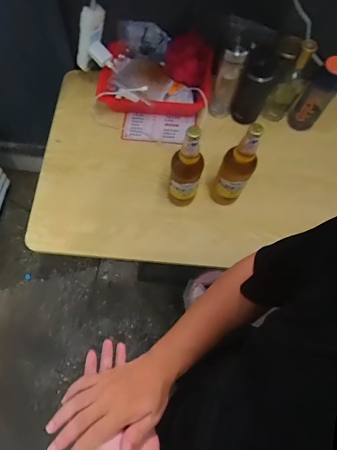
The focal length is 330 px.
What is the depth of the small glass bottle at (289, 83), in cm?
80.6
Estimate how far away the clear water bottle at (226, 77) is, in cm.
81.2
